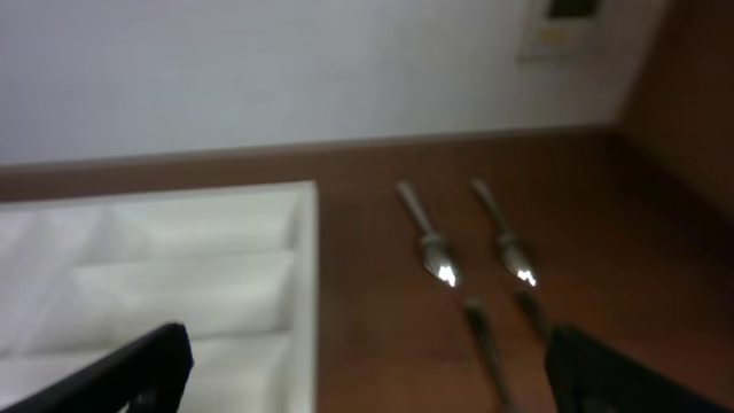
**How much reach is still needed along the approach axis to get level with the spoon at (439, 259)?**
31.3 cm

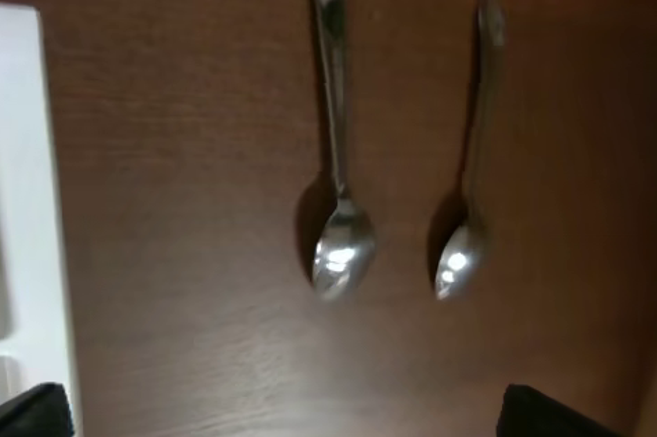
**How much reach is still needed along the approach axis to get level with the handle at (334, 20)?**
18.4 cm

